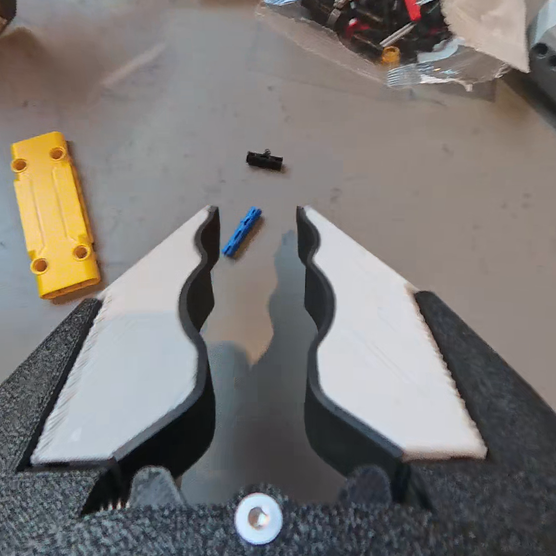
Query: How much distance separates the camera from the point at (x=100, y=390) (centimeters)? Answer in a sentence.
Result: Seen from the camera, the point at (x=100, y=390) lies at a depth of 7.3 cm.
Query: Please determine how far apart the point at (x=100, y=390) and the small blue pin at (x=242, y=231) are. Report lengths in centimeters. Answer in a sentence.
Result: From the point at (x=100, y=390) to the small blue pin at (x=242, y=231) it is 10.5 cm.
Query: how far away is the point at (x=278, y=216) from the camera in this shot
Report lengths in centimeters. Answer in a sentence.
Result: The distance between the lens and the point at (x=278, y=216) is 17.6 cm.
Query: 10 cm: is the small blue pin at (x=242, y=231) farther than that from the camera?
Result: Yes.
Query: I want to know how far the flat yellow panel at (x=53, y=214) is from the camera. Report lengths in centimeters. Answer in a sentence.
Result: From where the picture was taken, the flat yellow panel at (x=53, y=214) is about 16.6 cm away.
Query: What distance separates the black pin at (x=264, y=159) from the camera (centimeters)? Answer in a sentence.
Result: The distance between the lens and the black pin at (x=264, y=159) is 17.8 cm.
